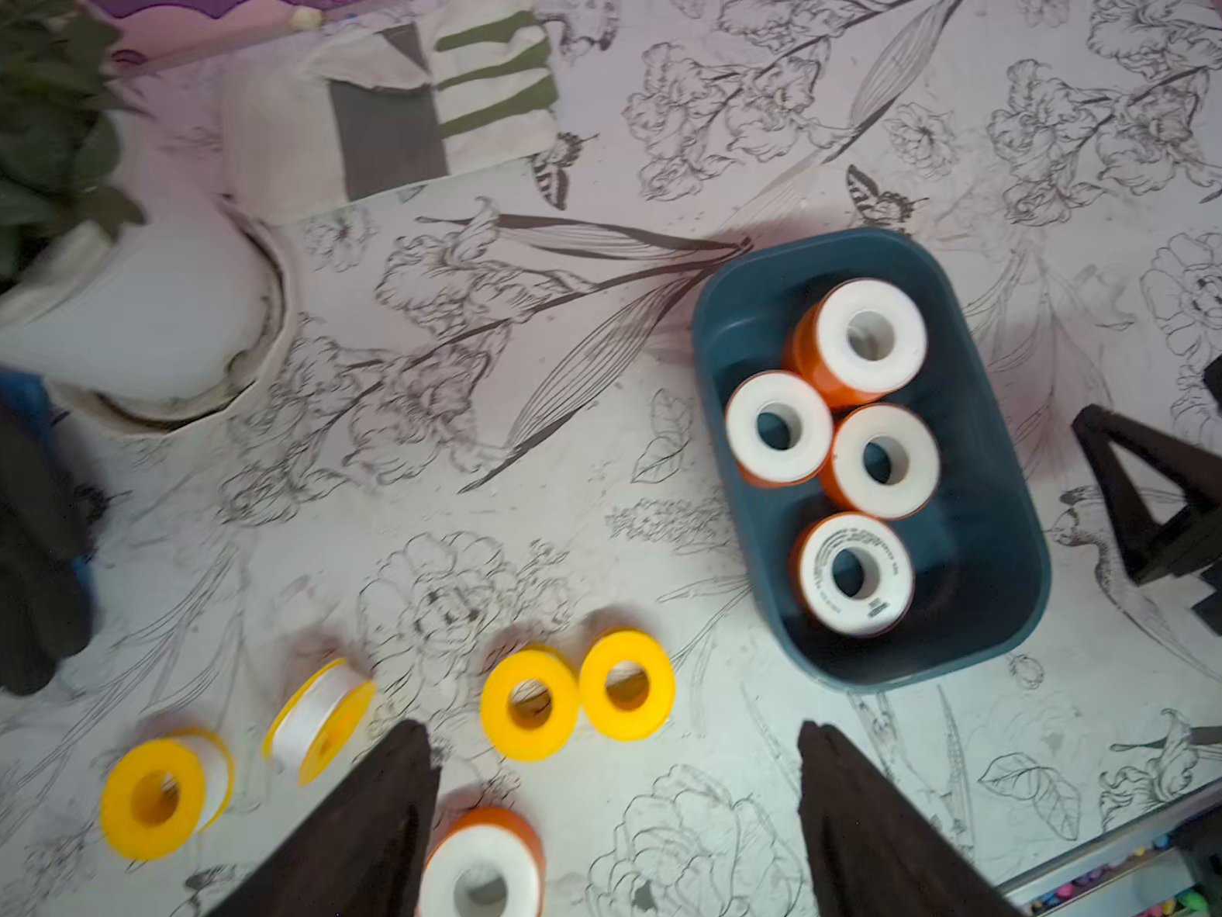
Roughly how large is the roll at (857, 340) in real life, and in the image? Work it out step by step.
Real span ~ 6.9 cm
Endpoints: (819, 302), (903, 386)
Apparent span = sqrt((903 - 819)**2 + (386 - 302)**2) = 119 px
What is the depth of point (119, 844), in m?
0.293
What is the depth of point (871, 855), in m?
0.072
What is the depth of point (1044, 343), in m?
0.382
